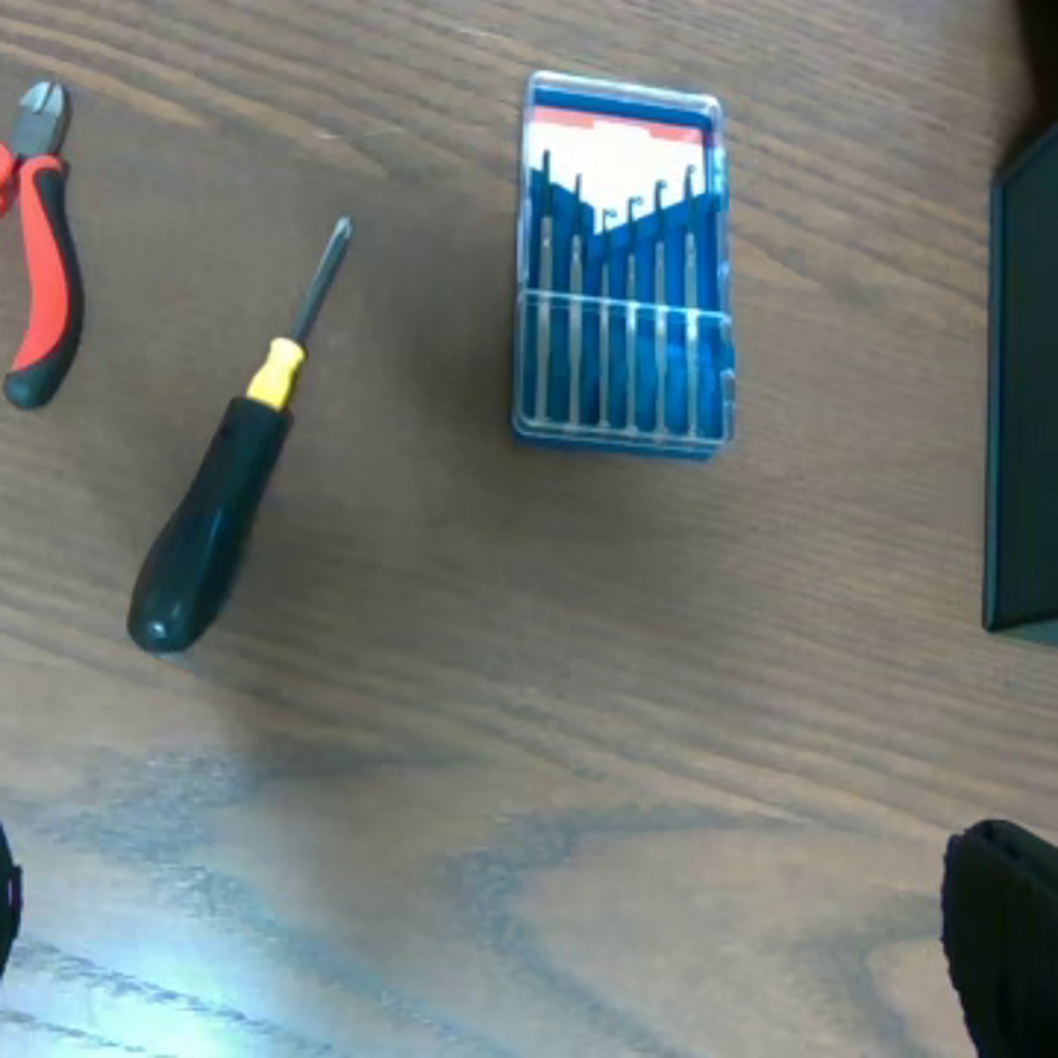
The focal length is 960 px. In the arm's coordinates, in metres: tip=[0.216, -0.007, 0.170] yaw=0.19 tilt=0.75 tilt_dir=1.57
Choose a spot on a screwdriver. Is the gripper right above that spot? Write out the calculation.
Screwdriver: pixel (192, 562)
Spot straight below the gripper: (367, 828)
Offset right in the image ≈ -0.052 m
Offset up in the image ≈ 0.070 m
Image right, in the arm's axes = (cos(yaw), sin(yaw)) = (cos(0.19), sin(0.19)) = (0.982, 0.189)
Image up, in the arm's axes = (-sin(yaw), cos(yaw)) = (-0.189, 0.982)
Move = offset right × image right + offset up × image up = -0.052 × (0.982, 0.189) + 0.070 × (-0.189, 0.982) = (-0.064, 0.059) m
Target = tip + move = (0.216, -0.007) + (-0.064, 0.059) = (0.152, 0.052) m
Length of the move = √((-0.064)² + 0.059²) = 0.087 m
Lined up (within 0.02 m)? 0.087 ≥ 0.02, so no
